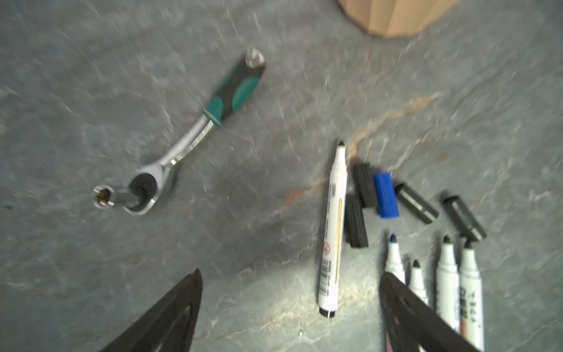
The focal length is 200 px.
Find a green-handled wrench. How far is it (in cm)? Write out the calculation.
Position in the image: (137, 197)
Edge pixels: (115, 204), (263, 72)
Size in pixels = √((263 - 115)² + (204 - 72)²) = 198 px
Real size ≈ 13.9 cm
Distance = focal length × real size / size in pixels = 200 × 13.9 / 198 = 14.0 cm
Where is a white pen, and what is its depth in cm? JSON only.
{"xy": [339, 174], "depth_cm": 16.4}
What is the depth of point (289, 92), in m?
0.176
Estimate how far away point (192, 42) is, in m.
0.179
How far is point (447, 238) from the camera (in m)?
0.160
